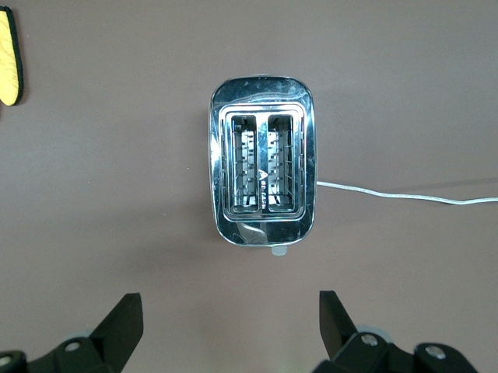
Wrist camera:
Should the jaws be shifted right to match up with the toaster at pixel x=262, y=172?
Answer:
Yes.
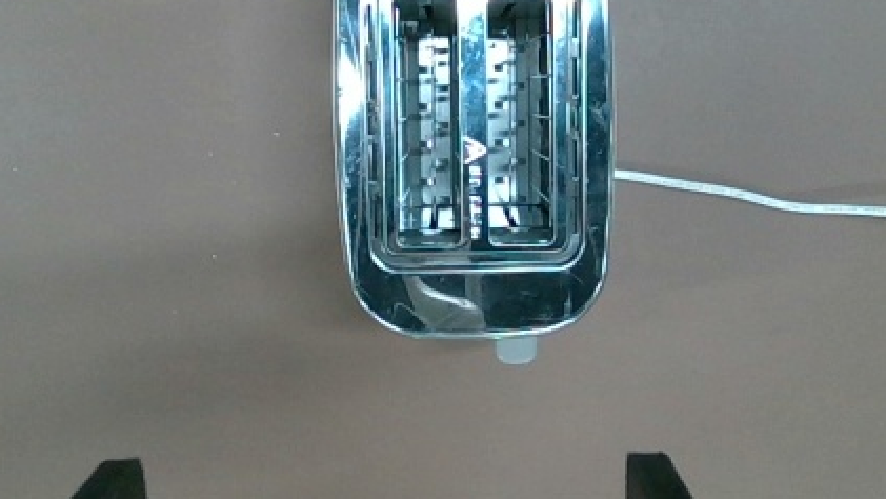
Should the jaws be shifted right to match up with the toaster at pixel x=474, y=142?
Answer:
Yes.
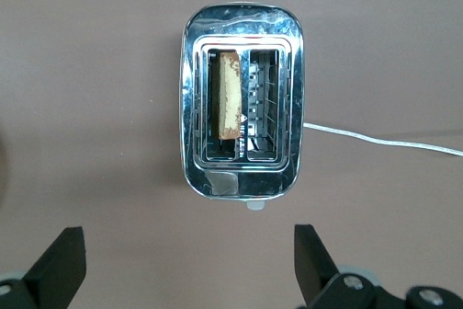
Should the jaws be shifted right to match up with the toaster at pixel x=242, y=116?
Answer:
Yes.
